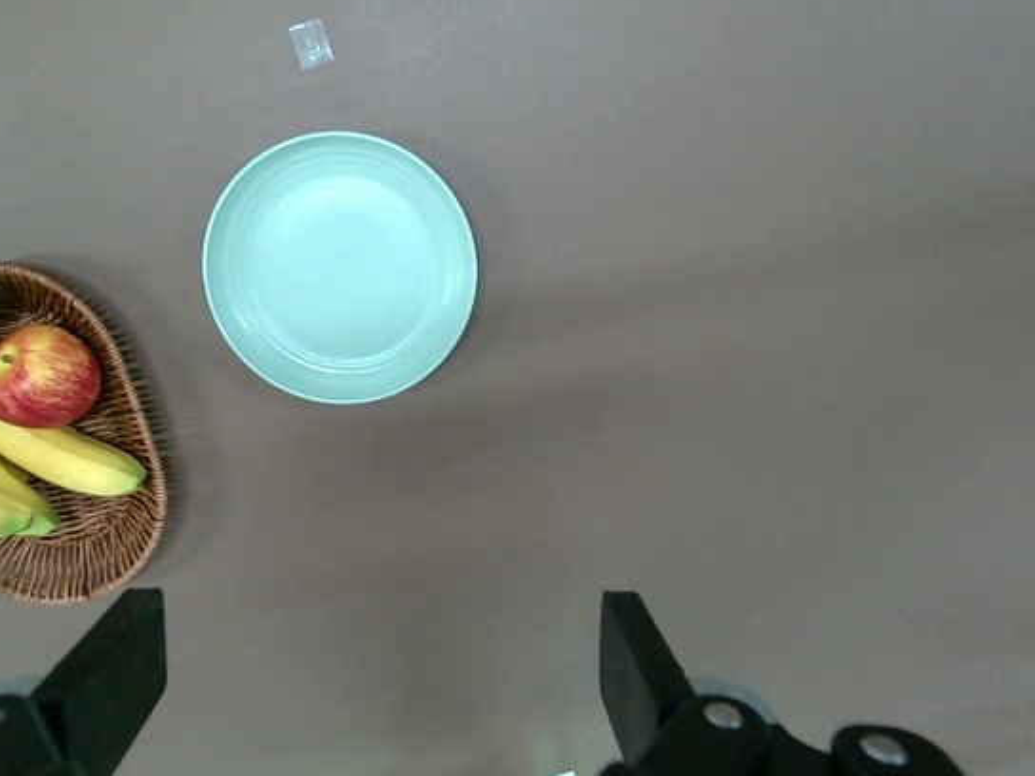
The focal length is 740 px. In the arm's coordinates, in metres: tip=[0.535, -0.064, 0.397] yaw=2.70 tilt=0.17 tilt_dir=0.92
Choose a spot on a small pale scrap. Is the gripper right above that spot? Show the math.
Small pale scrap: pixel (314, 52)
Where the gripper would land: (436, 278)
Error right in the picture ≈ -0.083 m
Error up in the picture ≈ 0.162 m
Picture right, in the arm's axes = (cos(yaw), sin(yaw)) = (cos(2.70), sin(2.70)) = (-0.904, 0.427)
Picture up, in the arm's axes = (-sin(yaw), cos(yaw)) = (-0.427, -0.904)
Move = error right × picture right + error up × picture up = -0.083 × (-0.904, 0.427) + 0.162 × (-0.427, -0.904) = (0.006, -0.182) m
New position = tip + move = (0.535, -0.064) + (0.006, -0.182) = (0.541, -0.246) m
Length of the move = √(0.006² + (-0.182)²) = 0.182 m
Lined up (within 0.02 m)? 0.182 ≥ 0.02, so no
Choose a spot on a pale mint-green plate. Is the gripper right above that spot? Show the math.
Pale mint-green plate: pixel (339, 253)
Where the gripper would land: (436, 278)
Error right in the picture ≈ -0.071 m
Error up in the picture ≈ 0.019 m
Picture right, in the arm's axes = (cos(yaw), sin(yaw)) = (cos(2.70), sin(2.70)) = (-0.904, 0.427)
Picture up, in the arm's axes = (-sin(yaw), cos(yaw)) = (-0.427, -0.904)
Move = error right × picture right + error up × picture up = -0.071 × (-0.904, 0.427) + 0.019 × (-0.427, -0.904) = (0.056, -0.047) m
New position = tip + move = (0.535, -0.064) + (0.056, -0.047) = (0.591, -0.111) m
Length of the move = √(0.056² + (-0.047)²) = 0.073 m
Lined up (within 0.02 m)? 0.073 ≥ 0.02, so no
